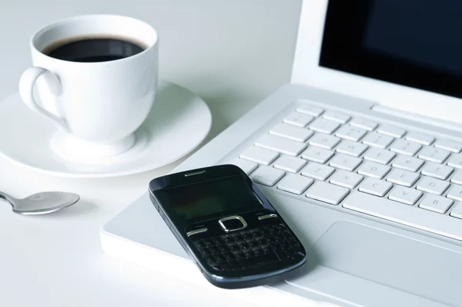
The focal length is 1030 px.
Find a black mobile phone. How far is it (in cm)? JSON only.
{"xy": [228, 227], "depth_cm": 54.8}
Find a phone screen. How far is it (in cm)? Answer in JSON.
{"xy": [208, 198], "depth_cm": 57.4}
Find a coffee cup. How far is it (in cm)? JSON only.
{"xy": [93, 81], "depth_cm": 61.7}
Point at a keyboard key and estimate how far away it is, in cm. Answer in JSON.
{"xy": [281, 145], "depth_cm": 63.1}
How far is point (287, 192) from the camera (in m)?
0.595
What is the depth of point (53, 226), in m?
0.602
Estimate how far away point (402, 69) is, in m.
0.669
